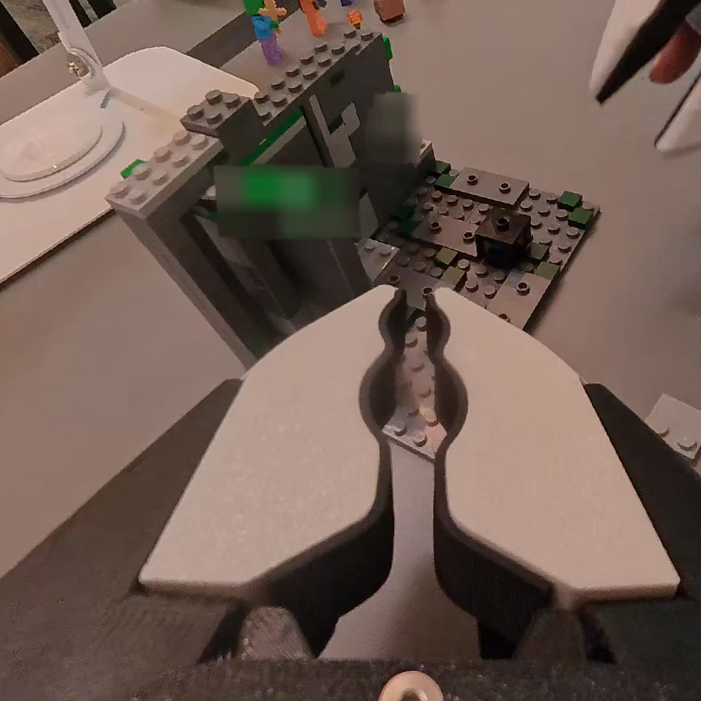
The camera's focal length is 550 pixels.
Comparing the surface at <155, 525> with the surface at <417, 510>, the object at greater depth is the surface at <417, 510>.
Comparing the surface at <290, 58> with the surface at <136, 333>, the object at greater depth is the surface at <290, 58>.
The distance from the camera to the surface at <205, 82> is 368 mm.
